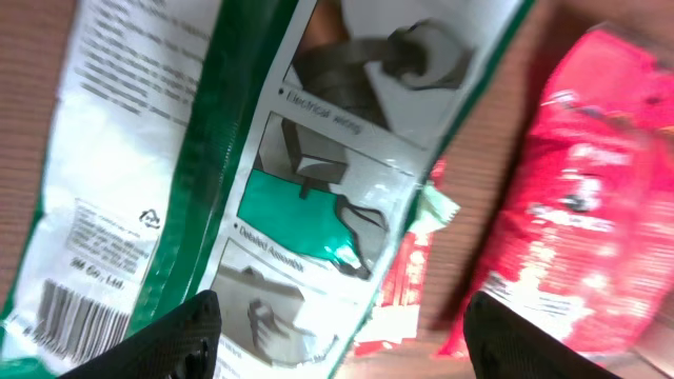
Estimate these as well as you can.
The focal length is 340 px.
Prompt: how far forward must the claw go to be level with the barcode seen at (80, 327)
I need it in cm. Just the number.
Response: 2.7

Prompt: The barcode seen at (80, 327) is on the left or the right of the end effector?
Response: left

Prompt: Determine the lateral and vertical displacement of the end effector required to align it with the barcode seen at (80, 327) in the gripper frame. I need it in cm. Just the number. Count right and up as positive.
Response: (-10.4, -3.8)

